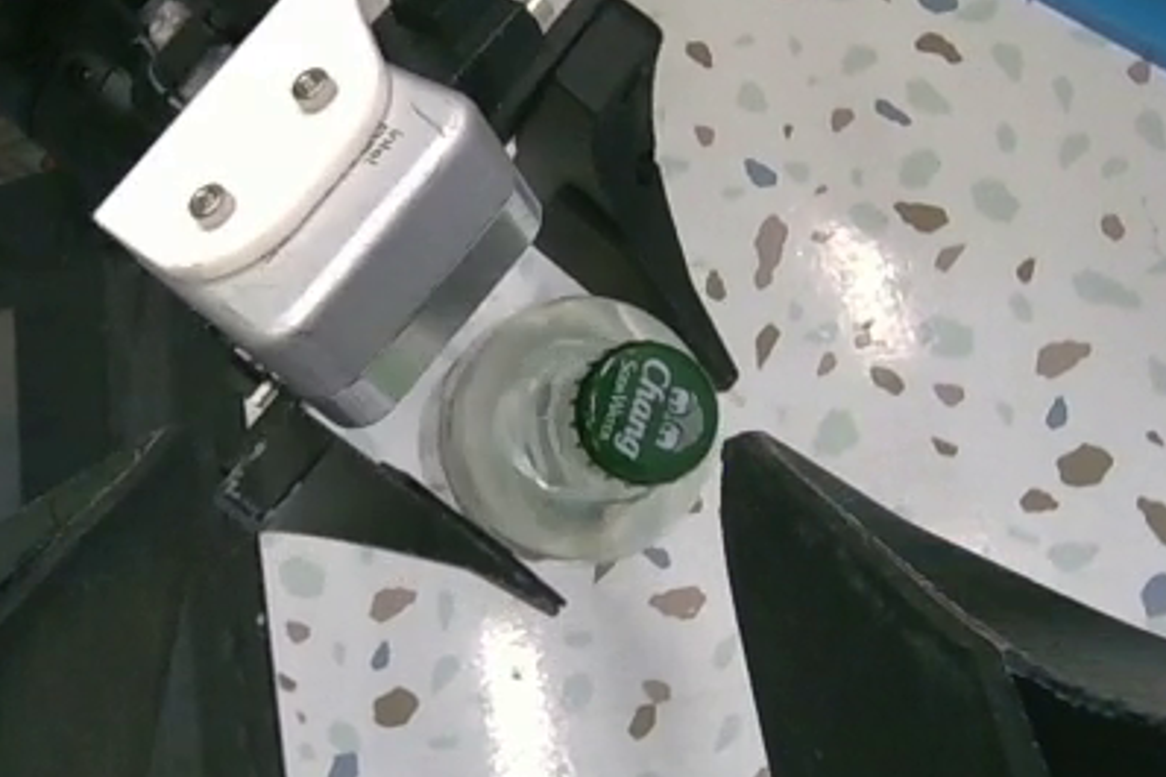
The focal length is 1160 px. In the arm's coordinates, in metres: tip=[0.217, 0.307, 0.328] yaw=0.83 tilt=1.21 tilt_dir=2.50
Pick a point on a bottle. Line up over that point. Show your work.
Bottle: pixel (590, 397)
Spot straight below the gripper: (671, 619)
Error right in the picture ≈ 0.008 m (measured in the arm's xy plane; from this camera angle, the point appears left of the landing spot)
Error up in the picture ≈ 0.024 m
Picture right, in the arm's axes = (cos(yaw), sin(yaw)) = (cos(0.83), sin(0.83)) = (0.675, 0.738)
Picture up, in the arm's axes = (-sin(yaw), cos(yaw)) = (-0.738, 0.675)
Move = error right × picture right + error up × picture up = 0.008 × (0.675, 0.738) + 0.024 × (-0.738, 0.675) = (-0.012, 0.022) m
Target = tip + move = (0.217, 0.307) + (-0.012, 0.022) = (0.205, 0.329) m
Length of the move = √((-0.012)² + 0.022²) = 0.025 m
Lined up already (within 0.02 m)? 0.025 ≥ 0.02, so no
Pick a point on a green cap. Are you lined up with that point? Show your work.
Green cap: pixel (648, 397)
Spot straight below the gripper: (671, 619)
Error right in the picture ≈ 0.019 m
Error up in the picture ≈ 0.024 m
Picture right, in the arm's axes = (cos(yaw), sin(yaw)) = (cos(0.83), sin(0.83)) = (0.675, 0.738)
Picture up, in the arm's axes = (-sin(yaw), cos(yaw)) = (-0.738, 0.675)
Move = error right × picture right + error up × picture up = 0.019 × (0.675, 0.738) + 0.024 × (-0.738, 0.675) = (-0.005, 0.030) m
Target = tip + move = (0.217, 0.307) + (-0.005, 0.030) = (0.212, 0.337) m
Length of the move = √((-0.005)² + 0.030²) = 0.030 m
Lined up (within 0.02 m)? 0.030 ≥ 0.02, so no
